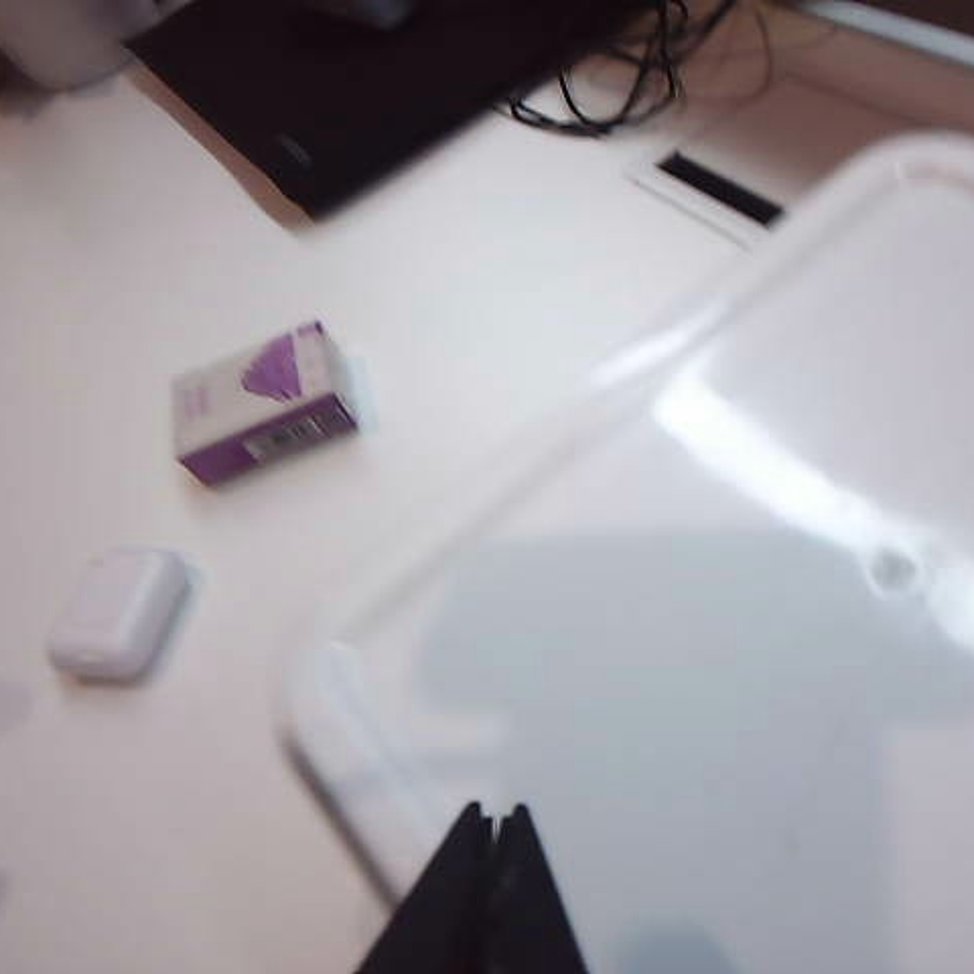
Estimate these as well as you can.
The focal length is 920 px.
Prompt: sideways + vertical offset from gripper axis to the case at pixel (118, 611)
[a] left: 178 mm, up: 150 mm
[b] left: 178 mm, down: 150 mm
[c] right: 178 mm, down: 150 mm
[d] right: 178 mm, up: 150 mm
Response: b

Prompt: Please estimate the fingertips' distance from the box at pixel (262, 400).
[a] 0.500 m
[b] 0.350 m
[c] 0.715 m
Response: b

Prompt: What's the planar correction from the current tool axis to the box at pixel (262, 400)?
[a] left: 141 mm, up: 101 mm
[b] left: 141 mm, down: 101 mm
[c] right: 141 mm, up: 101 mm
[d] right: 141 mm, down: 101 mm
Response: b

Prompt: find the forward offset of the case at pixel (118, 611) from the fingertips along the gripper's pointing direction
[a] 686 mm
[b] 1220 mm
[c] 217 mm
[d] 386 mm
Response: c

